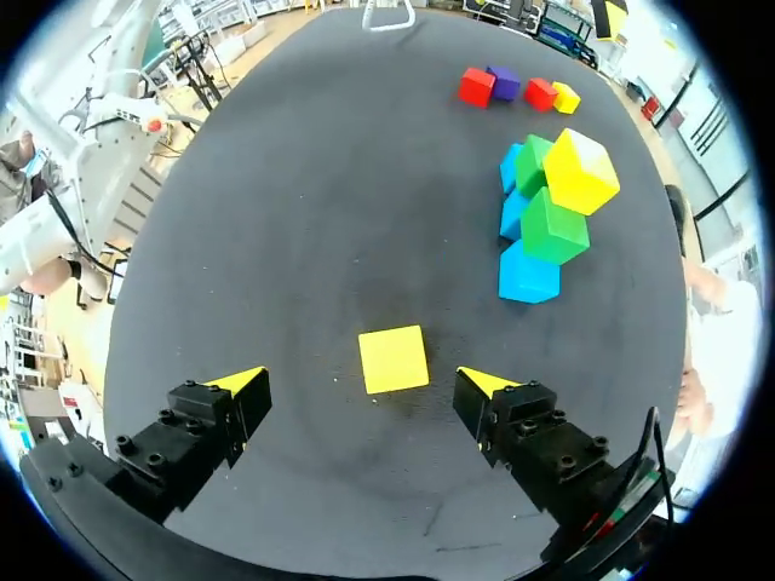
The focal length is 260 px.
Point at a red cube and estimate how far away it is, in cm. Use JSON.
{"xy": [477, 84], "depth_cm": 17.3}
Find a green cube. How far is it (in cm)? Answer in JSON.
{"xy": [555, 236], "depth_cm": 9.9}
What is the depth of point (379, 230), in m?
0.165
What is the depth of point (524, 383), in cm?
13.4
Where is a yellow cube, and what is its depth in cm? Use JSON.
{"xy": [394, 362], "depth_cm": 11.5}
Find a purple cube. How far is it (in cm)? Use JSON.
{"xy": [506, 84], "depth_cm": 17.9}
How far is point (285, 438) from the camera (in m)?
0.134
